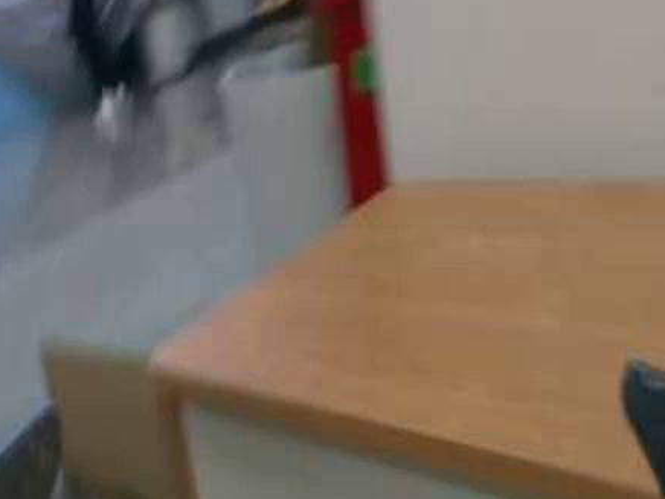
> How far off is the table at (589,305) from whoever took this picture in cm? Round it.
The distance between the lens and the table at (589,305) is 47 centimeters.
> How far off is pixel (472,319) from whoever took this picture in cm? Round it.
The distance between the lens and pixel (472,319) is 47 centimeters.
> How far off is pixel (257,495) from whoever took this picture in cm? Round it.
The distance between the lens and pixel (257,495) is 52 centimeters.
> How far off is pixel (502,145) from whoever took this picture in cm? Round it.
The distance between the lens and pixel (502,145) is 74 centimeters.
> How far off is pixel (623,128) from whoever took this picture in cm? Round it.
The distance between the lens and pixel (623,128) is 67 centimeters.
